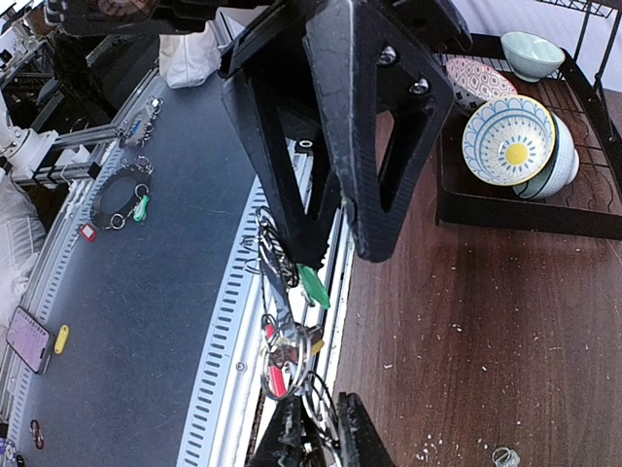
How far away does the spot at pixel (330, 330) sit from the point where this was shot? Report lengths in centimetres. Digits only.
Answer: 34.5
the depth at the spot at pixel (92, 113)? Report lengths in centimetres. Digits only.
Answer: 185.6
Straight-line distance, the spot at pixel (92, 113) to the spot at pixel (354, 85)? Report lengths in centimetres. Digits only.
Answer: 250.0
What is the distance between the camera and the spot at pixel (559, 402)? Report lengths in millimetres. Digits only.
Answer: 249
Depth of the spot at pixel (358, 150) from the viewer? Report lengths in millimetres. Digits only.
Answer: 88
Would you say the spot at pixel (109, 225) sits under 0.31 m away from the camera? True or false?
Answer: false
